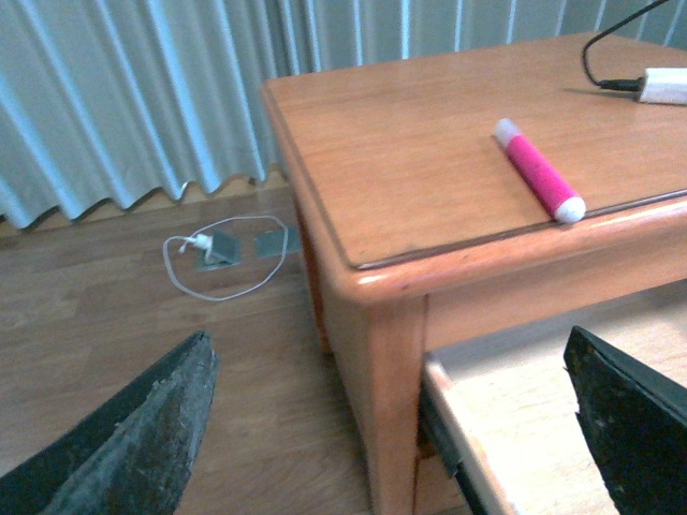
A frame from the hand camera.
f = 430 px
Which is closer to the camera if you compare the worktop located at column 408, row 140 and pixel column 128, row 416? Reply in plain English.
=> The nearer one is pixel column 128, row 416.
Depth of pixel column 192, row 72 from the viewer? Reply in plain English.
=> 47.3 in or so.
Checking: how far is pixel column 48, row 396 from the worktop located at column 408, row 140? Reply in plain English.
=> The distance is about 34.0 in.
